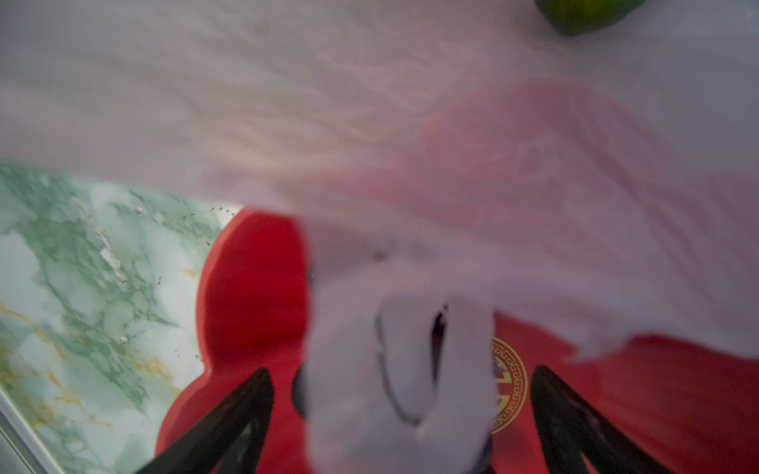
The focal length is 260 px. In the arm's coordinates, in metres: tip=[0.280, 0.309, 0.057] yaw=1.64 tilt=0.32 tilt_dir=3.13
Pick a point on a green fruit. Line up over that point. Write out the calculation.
Green fruit: pixel (575, 17)
Going straight down, the gripper lands at: (393, 318)
Offset right in the picture: about 0.068 m
Offset up in the picture: about 0.126 m
Picture right, in the arm's axes = (cos(yaw), sin(yaw)) = (cos(1.64), sin(1.64)) = (-0.069, 0.998)
Picture up, in the arm's axes = (-sin(yaw), cos(yaw)) = (-0.998, -0.069)
Move = offset right * picture right + offset up * picture up = 0.068 * (-0.069, 0.998) + 0.126 * (-0.998, -0.069) = (-0.130, 0.059) m
Goal = tip + move = (0.280, 0.309) + (-0.130, 0.059) = (0.150, 0.368) m
Distance to move = sqrt((-0.130)^2 + 0.059^2) = 0.143 m
Lined up already (within 0.02 m)? 0.143 >= 0.02, so no
